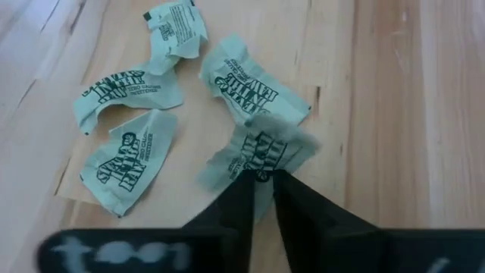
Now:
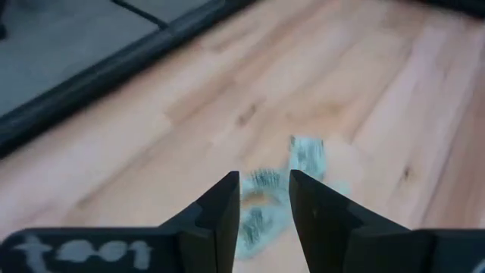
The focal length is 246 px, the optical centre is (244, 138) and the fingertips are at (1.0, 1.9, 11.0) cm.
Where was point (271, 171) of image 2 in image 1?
[127, 70]
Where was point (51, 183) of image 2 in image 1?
out of view
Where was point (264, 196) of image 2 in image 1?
[128, 112]
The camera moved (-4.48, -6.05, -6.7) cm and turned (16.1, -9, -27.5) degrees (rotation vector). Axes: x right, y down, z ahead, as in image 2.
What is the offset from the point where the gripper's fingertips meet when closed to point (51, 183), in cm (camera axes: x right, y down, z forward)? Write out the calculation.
Match in image 1: out of view, so can't triangulate
Estimated depth ≈ 21.9 cm
Right of the camera ≈ -17.4 cm
Down from the camera ≈ 4.1 cm
From the fingertips = (right, down, depth) - fingertips = (-17.4, 4.1, 21.9) - (1.0, 1.9, 11.0) = (-18.4, 2.2, 10.9) cm
Between the fingers? no
